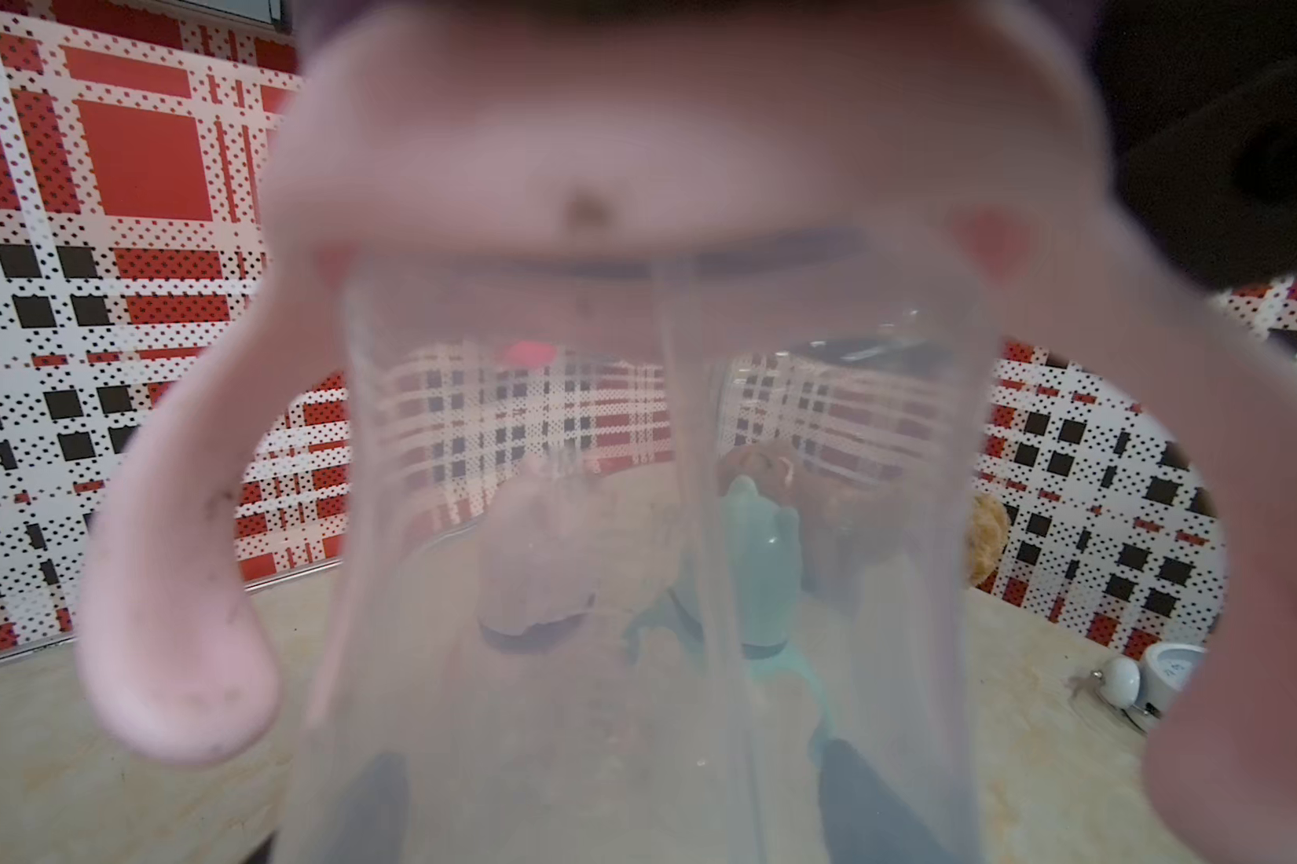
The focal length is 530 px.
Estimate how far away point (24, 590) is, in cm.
44.4
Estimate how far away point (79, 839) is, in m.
0.290
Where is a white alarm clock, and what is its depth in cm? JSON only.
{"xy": [1137, 689], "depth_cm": 40.0}
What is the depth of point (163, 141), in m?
0.406
